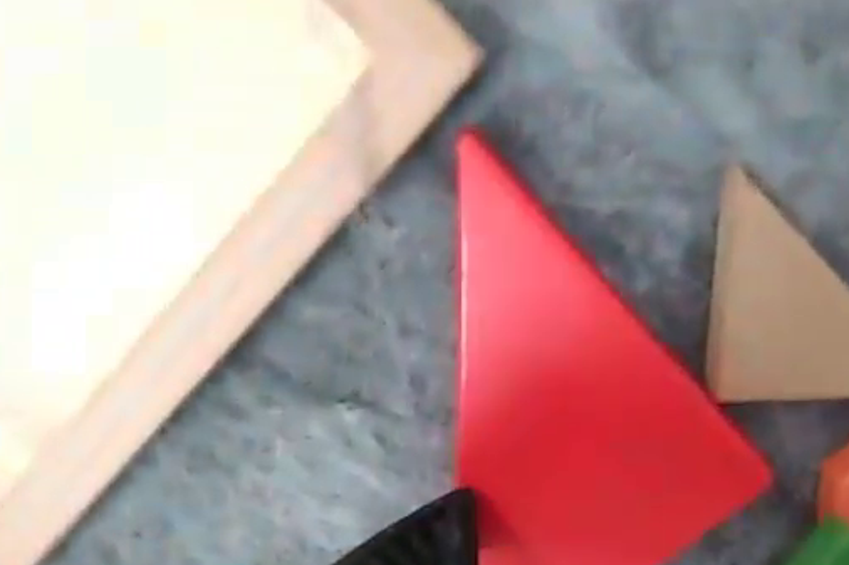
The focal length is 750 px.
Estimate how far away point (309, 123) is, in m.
0.107
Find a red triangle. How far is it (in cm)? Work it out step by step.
Pixel: (564, 495)
Edges: (458, 417), (729, 419)
Apparent span = √((729 - 458)² + (419 - 417)²) = 271 px
Real span ≈ 4.2 cm
Depth = focal length × real span / apparent span = 750 × 4.2 / 271 = 11.6 cm
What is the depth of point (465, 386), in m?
0.115
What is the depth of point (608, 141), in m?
0.109
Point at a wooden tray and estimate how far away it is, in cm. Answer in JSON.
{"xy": [230, 311], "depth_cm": 11.3}
